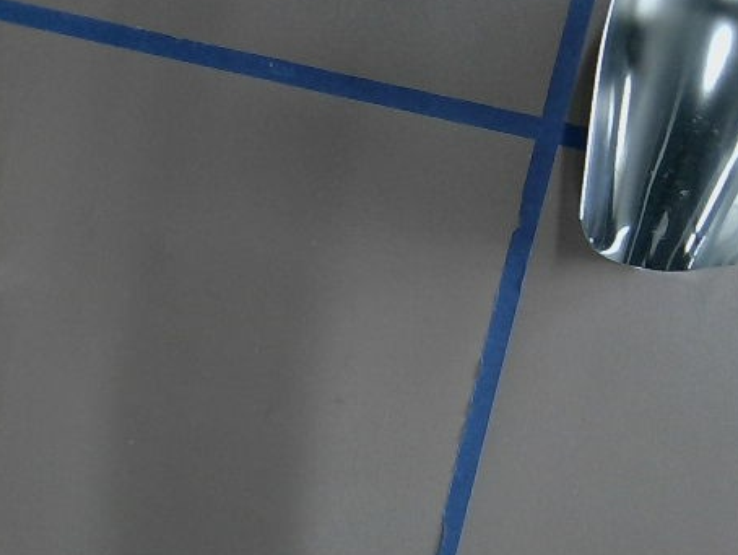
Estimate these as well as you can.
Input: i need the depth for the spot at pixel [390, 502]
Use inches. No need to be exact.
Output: ~14 inches
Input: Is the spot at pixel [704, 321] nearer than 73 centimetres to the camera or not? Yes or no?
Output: yes
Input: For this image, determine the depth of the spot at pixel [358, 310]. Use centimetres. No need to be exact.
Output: ~34 centimetres
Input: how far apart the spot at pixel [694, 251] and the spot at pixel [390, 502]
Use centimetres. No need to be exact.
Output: ~17 centimetres
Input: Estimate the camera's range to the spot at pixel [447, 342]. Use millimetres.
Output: ~342 millimetres
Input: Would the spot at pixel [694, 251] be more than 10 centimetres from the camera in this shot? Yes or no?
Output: yes
